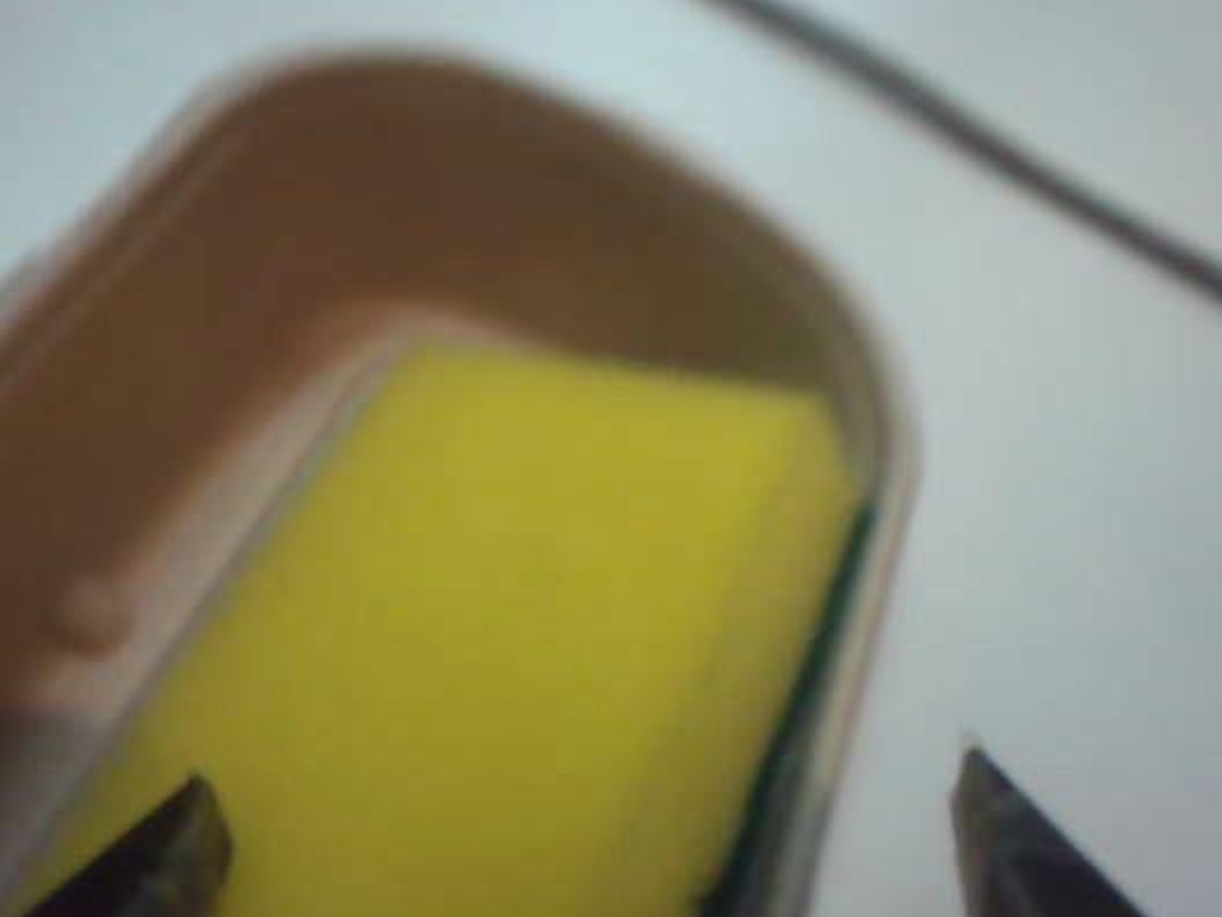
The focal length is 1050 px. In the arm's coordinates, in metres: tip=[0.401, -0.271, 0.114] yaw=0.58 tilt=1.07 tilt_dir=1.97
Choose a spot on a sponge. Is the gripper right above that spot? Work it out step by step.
Sponge: pixel (505, 642)
Going straight down, the gripper lands at: (548, 829)
Gap right in the picture ≈ -0.005 m
Gap up in the picture ≈ 0.019 m
Picture right, in the arm's axes = (cos(yaw), sin(yaw)) = (cos(0.58), sin(0.58)) = (0.836, 0.548)
Picture up, in the arm's axes = (-sin(yaw), cos(yaw)) = (-0.548, 0.836)
Move = gap right · picture right + gap up · picture up = -0.005 · (0.836, 0.548) + 0.019 · (-0.548, 0.836) = (-0.015, 0.013) m
Goal = tip + move = (0.401, -0.271) + (-0.015, 0.013) = (0.386, -0.258) m
Length of the move = √((-0.015)² + 0.013²) = 0.01985 m
Lined up (within 0.02 m)? 0.01985 < 0.02, so yes
